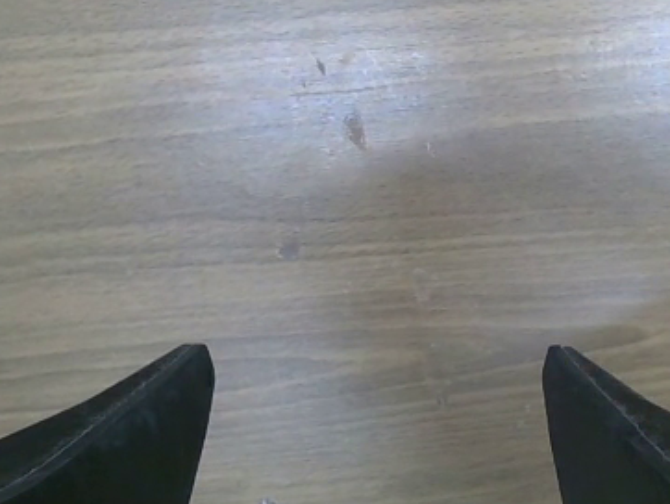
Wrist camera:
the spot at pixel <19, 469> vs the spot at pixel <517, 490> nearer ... The spot at pixel <19, 469>.
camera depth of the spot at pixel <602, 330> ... 26.1 centimetres.
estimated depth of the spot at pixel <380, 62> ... 25.3 centimetres.
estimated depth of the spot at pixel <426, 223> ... 26.0 centimetres.
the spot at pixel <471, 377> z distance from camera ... 26.6 centimetres.
